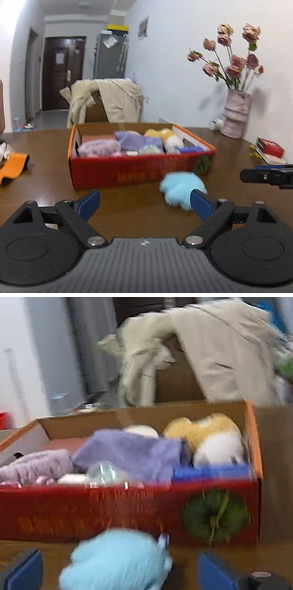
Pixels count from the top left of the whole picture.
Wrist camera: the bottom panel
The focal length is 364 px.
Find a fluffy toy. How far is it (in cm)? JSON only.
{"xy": [116, 580], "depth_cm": 26.0}
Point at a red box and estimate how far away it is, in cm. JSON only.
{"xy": [111, 515], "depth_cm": 32.6}
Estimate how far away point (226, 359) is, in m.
1.072
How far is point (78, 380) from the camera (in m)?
3.605
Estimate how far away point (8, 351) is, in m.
2.813
